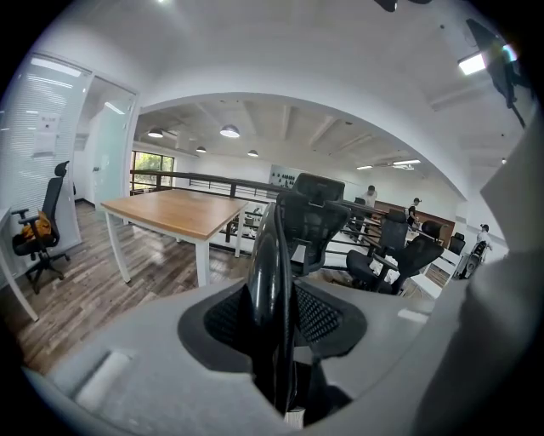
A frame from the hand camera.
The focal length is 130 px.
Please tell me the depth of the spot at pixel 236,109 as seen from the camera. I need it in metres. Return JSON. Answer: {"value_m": 3.703}
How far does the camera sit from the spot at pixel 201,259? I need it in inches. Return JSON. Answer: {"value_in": 23.4}
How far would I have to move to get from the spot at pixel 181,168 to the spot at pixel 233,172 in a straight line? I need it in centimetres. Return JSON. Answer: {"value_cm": 296.8}
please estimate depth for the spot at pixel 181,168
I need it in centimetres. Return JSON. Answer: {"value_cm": 588.8}
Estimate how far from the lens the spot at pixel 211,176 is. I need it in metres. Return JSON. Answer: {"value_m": 1.628}
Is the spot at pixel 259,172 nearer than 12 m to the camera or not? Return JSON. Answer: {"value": true}
